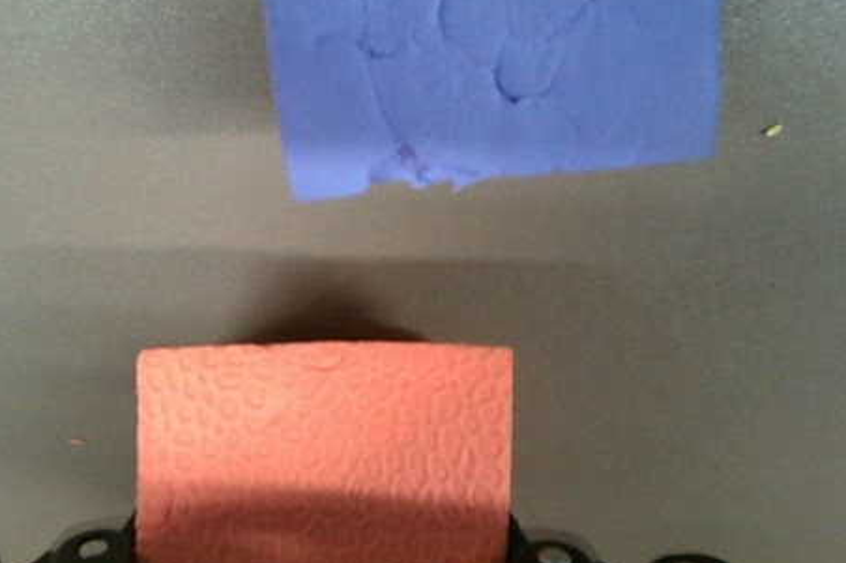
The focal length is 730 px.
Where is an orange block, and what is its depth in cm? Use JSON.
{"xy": [326, 481], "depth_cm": 11.1}
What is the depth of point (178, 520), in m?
0.112
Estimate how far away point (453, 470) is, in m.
0.113
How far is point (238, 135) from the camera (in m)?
0.161
